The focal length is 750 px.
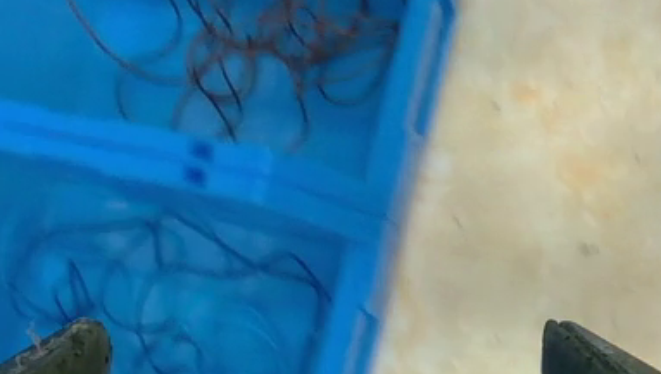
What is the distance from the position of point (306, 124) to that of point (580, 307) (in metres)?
0.170

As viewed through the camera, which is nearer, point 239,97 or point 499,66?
point 499,66

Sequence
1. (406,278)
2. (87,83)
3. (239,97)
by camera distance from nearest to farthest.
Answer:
(406,278) → (239,97) → (87,83)

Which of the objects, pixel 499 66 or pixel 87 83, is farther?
pixel 87 83

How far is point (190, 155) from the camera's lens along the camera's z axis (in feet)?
0.995

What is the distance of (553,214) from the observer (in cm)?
36.2

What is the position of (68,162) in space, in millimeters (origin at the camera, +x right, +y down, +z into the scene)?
(-116, -10, 331)

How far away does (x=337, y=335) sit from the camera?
0.327m

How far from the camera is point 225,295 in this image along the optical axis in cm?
40.4

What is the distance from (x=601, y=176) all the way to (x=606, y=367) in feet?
0.842

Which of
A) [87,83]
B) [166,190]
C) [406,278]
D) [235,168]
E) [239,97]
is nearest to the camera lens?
[235,168]

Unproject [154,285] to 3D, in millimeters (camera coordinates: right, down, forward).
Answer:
(-100, 56, 418)

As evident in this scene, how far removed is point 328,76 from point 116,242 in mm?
155

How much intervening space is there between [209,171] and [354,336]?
0.097m

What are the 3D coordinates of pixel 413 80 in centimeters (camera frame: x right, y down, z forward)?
(3.7, -4.7, 34.1)

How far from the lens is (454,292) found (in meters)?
0.369

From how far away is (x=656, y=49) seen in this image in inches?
14.27

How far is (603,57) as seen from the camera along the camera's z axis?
0.370 meters

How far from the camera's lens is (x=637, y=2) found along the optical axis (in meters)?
0.370

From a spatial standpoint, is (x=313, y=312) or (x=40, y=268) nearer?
(x=313, y=312)

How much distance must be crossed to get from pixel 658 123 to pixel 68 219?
327mm

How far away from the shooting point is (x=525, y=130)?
375 mm

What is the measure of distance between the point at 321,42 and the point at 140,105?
0.116 m
